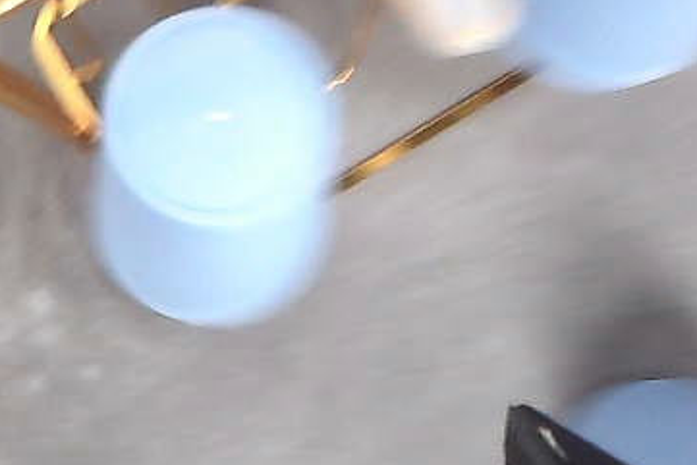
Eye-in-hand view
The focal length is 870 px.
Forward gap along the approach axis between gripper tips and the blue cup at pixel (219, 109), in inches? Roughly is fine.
roughly 4 in

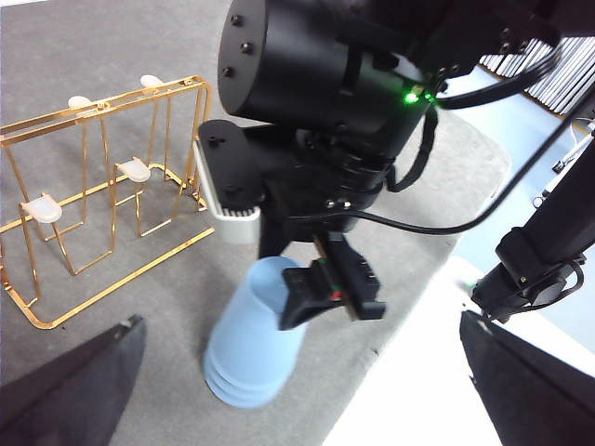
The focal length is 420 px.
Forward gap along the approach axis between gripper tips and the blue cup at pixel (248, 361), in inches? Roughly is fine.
roughly 7 in

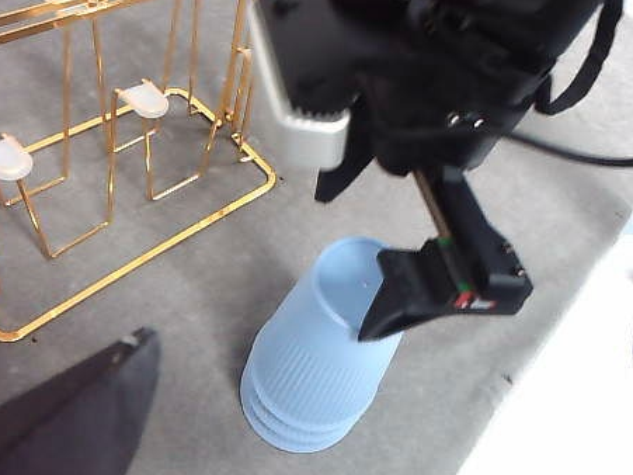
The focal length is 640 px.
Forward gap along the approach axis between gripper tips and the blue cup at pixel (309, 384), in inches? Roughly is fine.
roughly 7 in

